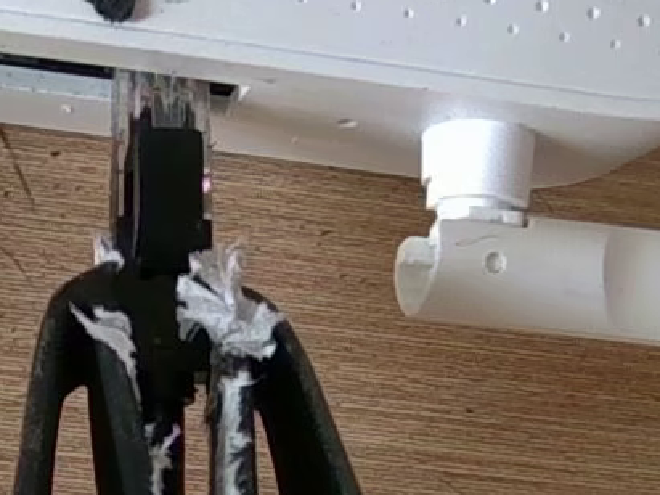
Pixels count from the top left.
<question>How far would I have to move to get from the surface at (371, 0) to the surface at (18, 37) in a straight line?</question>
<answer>roughly 0.043 meters</answer>
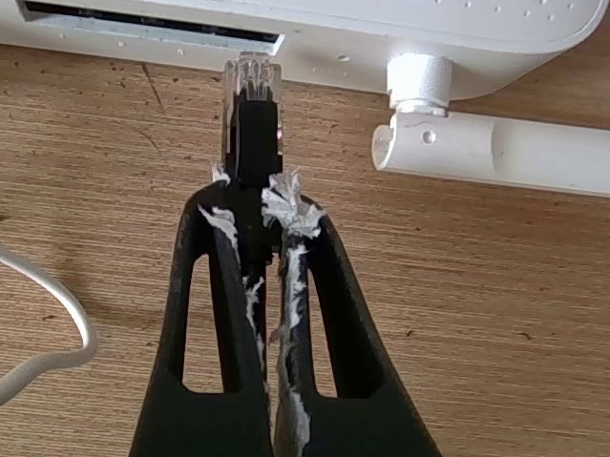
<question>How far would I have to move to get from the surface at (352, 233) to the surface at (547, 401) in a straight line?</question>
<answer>roughly 0.067 meters</answer>
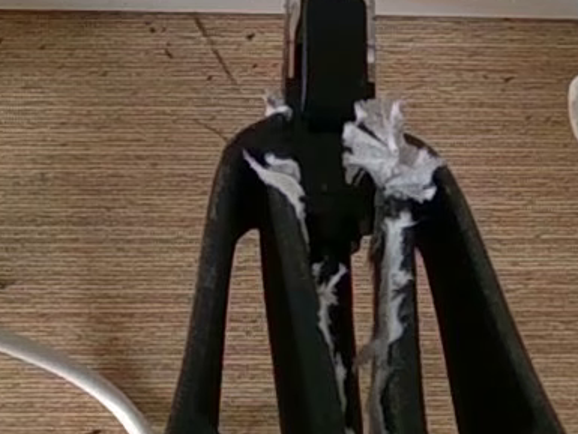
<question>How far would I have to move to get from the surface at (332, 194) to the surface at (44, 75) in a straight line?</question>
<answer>roughly 0.069 meters</answer>
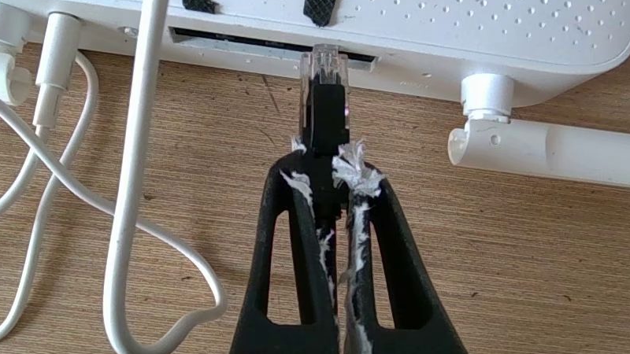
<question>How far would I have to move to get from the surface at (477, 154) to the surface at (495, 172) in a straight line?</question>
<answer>roughly 0.030 meters</answer>
